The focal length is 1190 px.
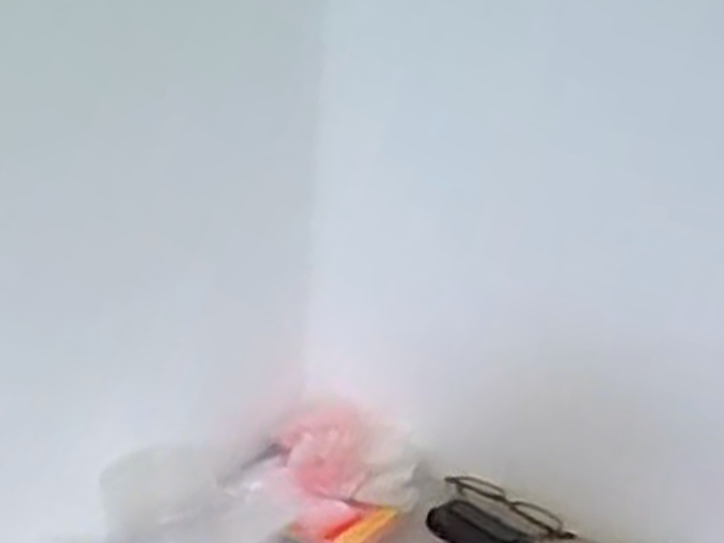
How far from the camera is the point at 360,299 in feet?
3.423

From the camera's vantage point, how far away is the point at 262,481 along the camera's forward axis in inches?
46.31

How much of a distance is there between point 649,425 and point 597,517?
18.6 cm

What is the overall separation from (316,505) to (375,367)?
0.502ft

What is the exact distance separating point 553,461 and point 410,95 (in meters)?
0.464

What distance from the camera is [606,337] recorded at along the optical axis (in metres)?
0.941

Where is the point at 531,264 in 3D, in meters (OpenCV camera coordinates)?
(0.127, -0.005, 0.889)

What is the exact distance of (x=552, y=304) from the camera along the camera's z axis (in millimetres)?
931

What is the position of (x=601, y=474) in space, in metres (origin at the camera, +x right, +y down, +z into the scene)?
(0.221, 0.186, 1.086)

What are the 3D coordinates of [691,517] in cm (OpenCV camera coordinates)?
(29.9, 22.3, 106.5)

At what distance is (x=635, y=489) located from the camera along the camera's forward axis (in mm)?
1082

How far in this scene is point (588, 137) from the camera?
0.706 m

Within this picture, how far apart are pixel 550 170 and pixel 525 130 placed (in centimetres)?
4.4

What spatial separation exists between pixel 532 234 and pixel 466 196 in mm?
56

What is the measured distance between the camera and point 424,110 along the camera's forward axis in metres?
0.781

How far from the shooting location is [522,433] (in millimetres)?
1096

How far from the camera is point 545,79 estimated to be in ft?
2.174

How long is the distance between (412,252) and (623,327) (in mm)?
175
